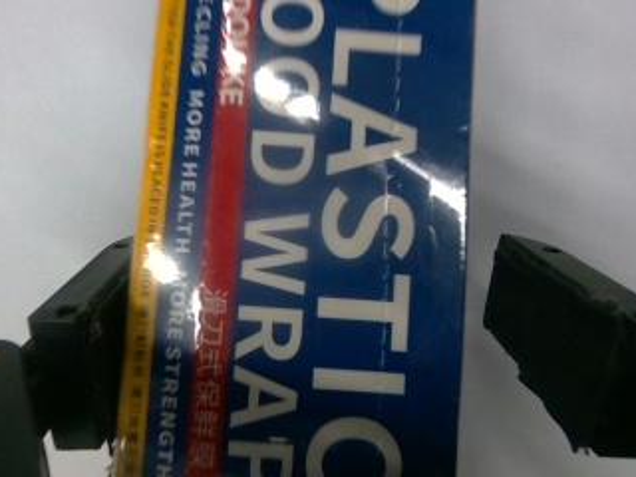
the camera and the box at column 311, row 247 less than 4cm apart?

No.

the camera and the point at column 364, row 32 less than 10cm apart?

Yes.

the camera and the point at column 420, row 22 less than 3.5cm apart?

No.

